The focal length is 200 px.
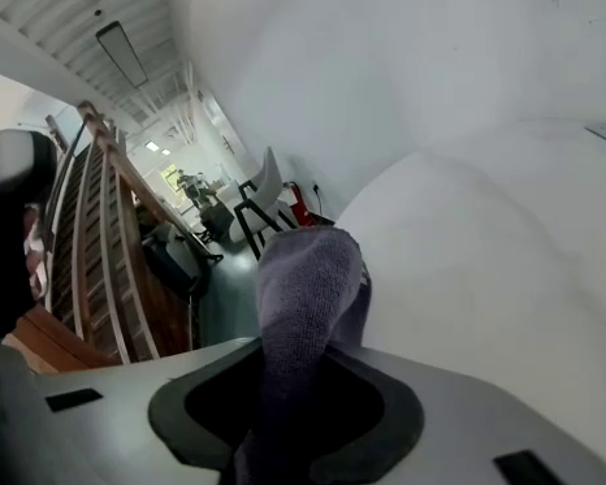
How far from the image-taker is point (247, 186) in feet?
4.958

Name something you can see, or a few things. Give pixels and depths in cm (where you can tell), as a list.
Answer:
- tabletop [522,256]
- cloth [307,295]: 9.4 cm

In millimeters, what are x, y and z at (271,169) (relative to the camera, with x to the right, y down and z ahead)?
(-186, -433, 1119)

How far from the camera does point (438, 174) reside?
22.1 centimetres

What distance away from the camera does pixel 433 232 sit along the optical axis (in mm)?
165

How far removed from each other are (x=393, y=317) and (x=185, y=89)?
430.5cm

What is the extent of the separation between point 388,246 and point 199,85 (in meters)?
2.985

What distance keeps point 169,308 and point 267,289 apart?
4.874ft

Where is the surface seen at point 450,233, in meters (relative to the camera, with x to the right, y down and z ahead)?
(0.132, -0.008, 0.155)

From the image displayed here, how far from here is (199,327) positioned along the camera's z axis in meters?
1.365

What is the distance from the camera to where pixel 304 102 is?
32.95 inches

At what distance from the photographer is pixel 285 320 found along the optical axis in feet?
0.289

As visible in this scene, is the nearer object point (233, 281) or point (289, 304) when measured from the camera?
point (289, 304)

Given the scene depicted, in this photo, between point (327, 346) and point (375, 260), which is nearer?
point (327, 346)

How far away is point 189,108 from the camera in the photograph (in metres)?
3.111

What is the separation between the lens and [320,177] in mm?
1216

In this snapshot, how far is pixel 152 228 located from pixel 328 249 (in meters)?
2.597

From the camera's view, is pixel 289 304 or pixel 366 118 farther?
pixel 366 118
